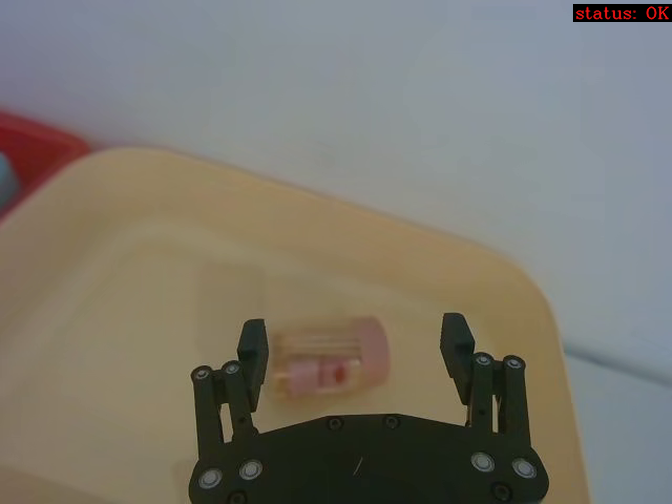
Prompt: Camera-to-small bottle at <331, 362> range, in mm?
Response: around 279 mm

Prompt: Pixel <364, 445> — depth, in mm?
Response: around 107 mm

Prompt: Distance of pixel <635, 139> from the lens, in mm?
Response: around 223 mm

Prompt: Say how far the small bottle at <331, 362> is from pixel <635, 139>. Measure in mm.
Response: around 223 mm

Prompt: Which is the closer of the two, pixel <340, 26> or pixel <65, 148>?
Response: pixel <340, 26>

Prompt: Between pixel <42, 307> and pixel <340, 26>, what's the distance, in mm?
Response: around 266 mm

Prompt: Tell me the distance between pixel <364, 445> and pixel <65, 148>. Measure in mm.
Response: around 315 mm

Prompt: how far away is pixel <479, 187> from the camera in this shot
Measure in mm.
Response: around 269 mm

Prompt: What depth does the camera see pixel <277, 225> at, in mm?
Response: around 330 mm

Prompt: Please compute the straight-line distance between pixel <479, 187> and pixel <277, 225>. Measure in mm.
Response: around 154 mm

